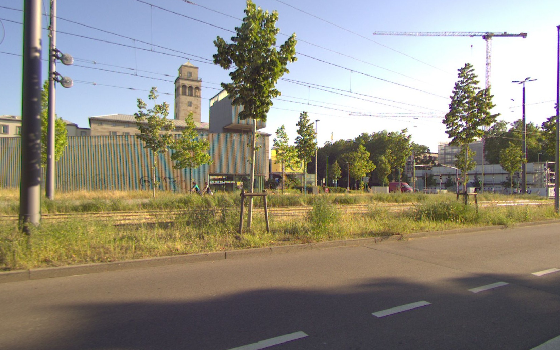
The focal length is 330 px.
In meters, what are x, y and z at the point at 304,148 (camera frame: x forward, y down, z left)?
(22.77, -1.71, -1.62)

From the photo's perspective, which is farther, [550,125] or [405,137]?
[405,137]

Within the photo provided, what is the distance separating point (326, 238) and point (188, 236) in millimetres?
3149

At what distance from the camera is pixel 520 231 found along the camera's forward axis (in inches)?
422

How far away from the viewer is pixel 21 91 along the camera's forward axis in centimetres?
652

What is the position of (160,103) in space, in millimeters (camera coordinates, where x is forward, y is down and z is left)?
(17054, -3526, 6147)

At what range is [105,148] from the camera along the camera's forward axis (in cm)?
3414

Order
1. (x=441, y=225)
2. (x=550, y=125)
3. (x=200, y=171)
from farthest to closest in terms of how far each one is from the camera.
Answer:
(x=200, y=171), (x=550, y=125), (x=441, y=225)

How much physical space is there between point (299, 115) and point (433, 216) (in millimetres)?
12841

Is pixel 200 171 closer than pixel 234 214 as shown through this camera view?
No

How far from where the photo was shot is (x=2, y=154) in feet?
98.4

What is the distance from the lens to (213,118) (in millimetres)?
46851

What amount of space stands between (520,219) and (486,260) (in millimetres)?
7826

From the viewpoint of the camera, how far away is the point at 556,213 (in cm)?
1539

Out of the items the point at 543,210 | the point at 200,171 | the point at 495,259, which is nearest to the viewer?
the point at 495,259

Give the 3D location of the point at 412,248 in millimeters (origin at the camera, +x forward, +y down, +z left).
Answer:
(7587, 1573, -2954)

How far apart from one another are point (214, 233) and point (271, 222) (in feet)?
7.55

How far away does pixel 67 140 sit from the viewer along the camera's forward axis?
32.4 meters

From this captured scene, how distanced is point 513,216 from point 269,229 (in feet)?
34.2

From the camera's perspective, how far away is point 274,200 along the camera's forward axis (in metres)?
19.3

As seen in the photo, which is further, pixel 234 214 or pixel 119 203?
pixel 119 203

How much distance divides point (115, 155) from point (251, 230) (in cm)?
3150

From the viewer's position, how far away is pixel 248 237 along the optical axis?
699cm
